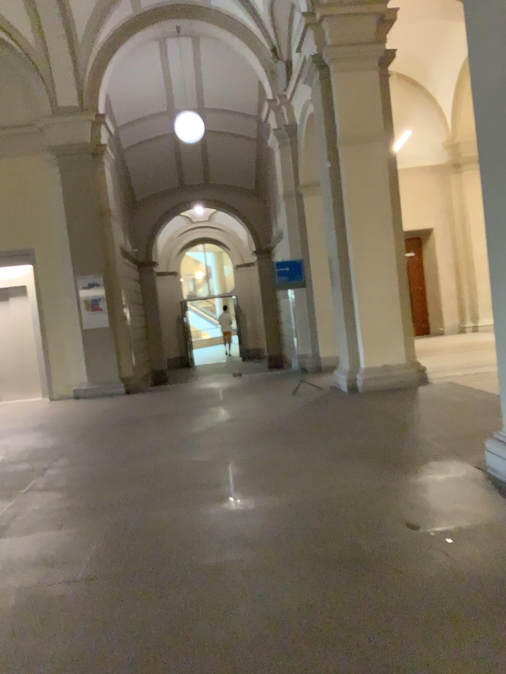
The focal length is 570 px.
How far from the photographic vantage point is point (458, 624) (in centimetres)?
202

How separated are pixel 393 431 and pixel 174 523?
224 cm

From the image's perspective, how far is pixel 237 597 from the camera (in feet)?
7.72

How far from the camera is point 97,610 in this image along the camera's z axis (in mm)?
2381

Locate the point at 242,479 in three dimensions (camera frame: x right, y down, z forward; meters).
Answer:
(-0.08, 1.02, 3.99)

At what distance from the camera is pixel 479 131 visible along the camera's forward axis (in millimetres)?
3299

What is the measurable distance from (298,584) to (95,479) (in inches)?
94.1

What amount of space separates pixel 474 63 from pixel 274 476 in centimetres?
289

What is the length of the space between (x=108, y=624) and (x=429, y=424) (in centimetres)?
335

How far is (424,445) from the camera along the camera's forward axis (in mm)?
4273

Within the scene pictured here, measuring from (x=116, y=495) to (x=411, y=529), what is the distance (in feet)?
6.76

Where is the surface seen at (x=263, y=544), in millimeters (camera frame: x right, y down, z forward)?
(48, 1060, 2852)

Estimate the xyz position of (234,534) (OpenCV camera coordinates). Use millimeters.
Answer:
(-104, 1069, 3027)

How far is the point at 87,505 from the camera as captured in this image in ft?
12.4

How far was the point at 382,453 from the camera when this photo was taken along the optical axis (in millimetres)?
4223

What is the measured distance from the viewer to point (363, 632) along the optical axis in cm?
202

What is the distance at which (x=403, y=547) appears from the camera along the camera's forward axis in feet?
8.68
